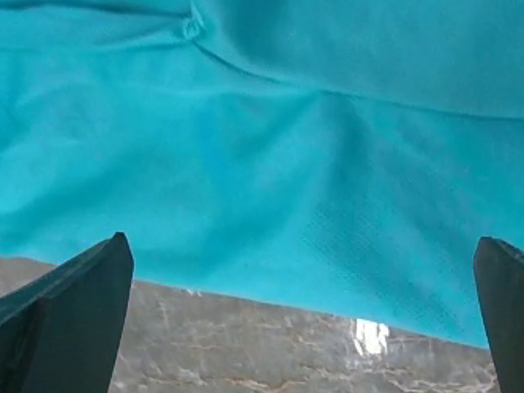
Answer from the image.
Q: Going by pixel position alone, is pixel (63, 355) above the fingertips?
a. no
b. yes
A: a
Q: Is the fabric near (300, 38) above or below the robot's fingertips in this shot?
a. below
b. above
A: b
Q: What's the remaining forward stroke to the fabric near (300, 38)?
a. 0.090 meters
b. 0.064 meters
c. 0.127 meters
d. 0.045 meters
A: a
